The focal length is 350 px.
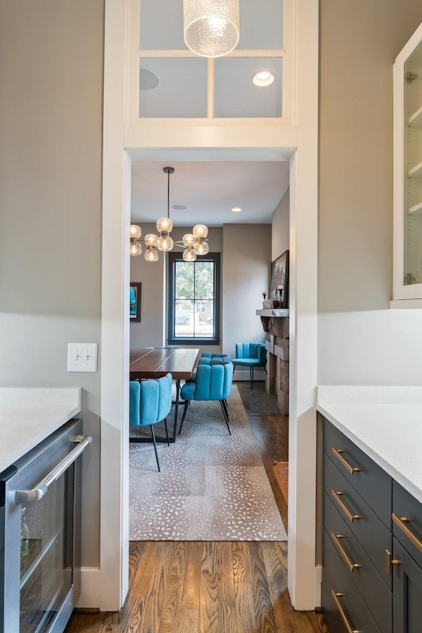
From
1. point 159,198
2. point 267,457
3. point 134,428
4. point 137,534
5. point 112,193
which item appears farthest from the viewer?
point 159,198

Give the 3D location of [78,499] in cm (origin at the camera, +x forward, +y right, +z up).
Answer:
(154, -57, -78)

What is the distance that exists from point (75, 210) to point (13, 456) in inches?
40.0

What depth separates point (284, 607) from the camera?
160cm

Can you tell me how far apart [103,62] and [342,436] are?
184 cm

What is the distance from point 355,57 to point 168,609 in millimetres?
2560

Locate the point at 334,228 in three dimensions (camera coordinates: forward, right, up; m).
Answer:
(1.56, 0.55, 0.39)

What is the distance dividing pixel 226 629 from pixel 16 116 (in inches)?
92.4

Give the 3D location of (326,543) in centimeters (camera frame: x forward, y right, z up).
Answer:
(152, 48, -95)

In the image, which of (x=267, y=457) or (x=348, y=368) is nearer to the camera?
(x=348, y=368)

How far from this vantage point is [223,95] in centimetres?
156

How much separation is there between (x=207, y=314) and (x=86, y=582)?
575cm

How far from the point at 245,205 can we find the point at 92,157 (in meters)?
4.28

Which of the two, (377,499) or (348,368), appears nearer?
(377,499)

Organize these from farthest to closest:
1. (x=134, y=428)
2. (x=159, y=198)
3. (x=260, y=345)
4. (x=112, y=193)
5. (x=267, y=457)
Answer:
(x=260, y=345), (x=159, y=198), (x=134, y=428), (x=267, y=457), (x=112, y=193)

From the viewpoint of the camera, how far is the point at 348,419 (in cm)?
134

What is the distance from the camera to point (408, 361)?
1.59 m

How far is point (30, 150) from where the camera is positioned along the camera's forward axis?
1530 mm

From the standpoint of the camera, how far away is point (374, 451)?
1.04 meters

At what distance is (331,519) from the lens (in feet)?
4.79

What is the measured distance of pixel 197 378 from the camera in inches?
145

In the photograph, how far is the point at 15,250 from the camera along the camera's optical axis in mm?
1546

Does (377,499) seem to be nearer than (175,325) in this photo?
Yes
